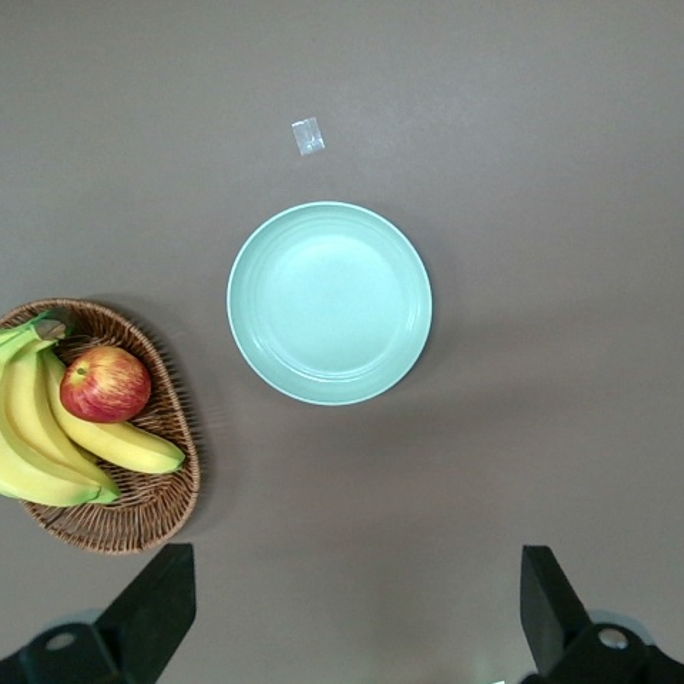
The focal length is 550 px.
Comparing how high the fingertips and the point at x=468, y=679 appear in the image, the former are higher.
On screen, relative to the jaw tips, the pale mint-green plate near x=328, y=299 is higher.
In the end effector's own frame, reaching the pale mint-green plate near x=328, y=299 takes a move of 0.06 metres to the left, 0.08 metres up and 0.39 metres forward.
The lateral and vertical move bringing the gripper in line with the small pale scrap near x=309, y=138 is 0.07 metres to the left and 0.23 metres up.
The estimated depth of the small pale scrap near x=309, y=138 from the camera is 0.52 metres.
